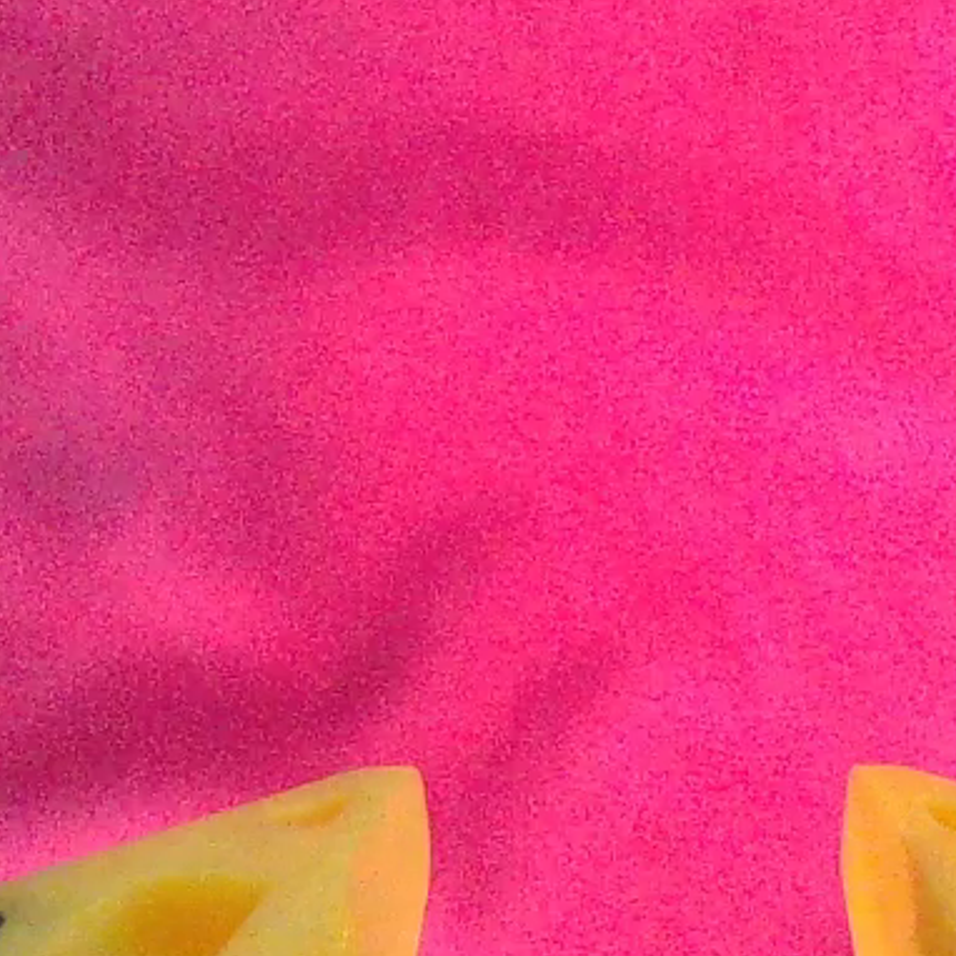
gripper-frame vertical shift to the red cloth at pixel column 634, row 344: 25 mm up
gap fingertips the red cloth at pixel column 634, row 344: 68 mm
